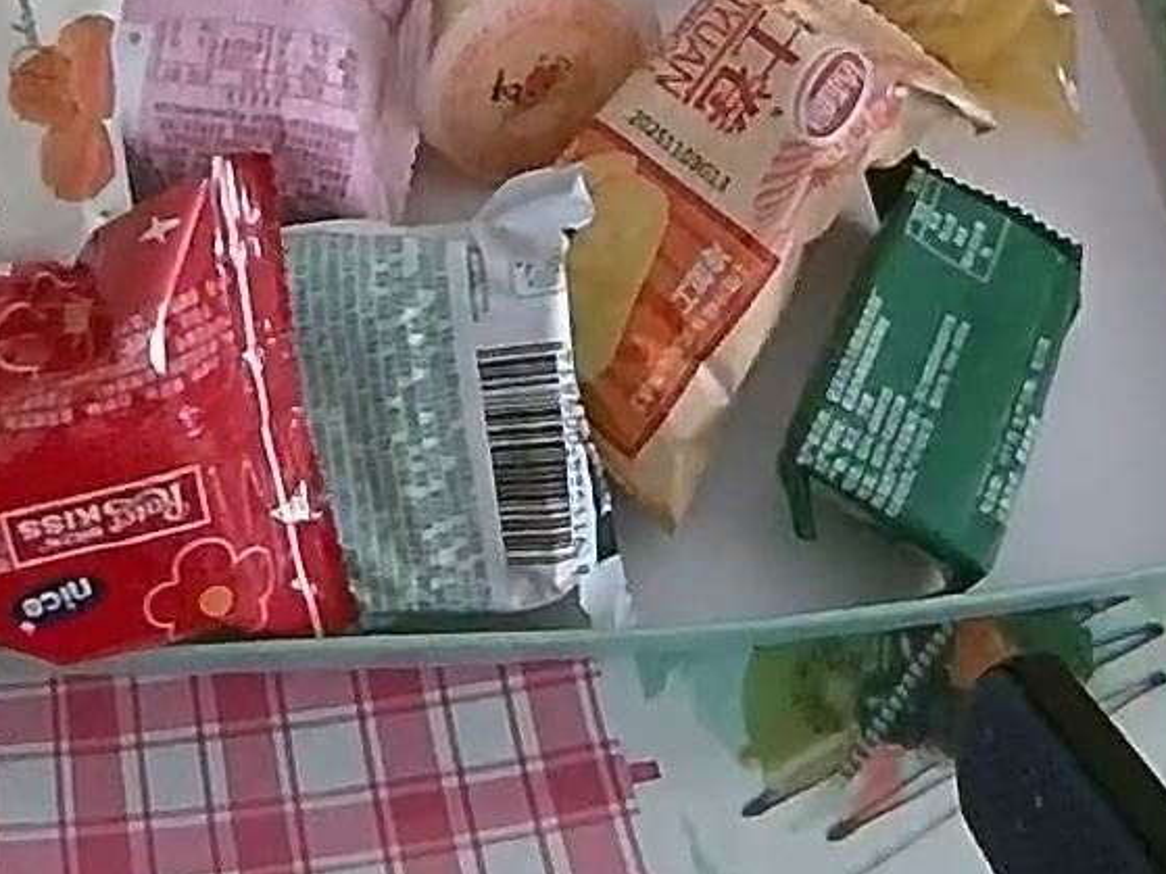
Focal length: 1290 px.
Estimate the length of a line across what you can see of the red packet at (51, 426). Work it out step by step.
True span ≈ 5.6 cm
Opposite edges: (31, 263), (80, 660)
Span in the image = sqrt((80 - 31)^2 + (660 - 263)^2) = 400 px
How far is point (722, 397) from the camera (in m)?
0.208
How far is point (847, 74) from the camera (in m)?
0.202
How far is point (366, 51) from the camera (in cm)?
22.5
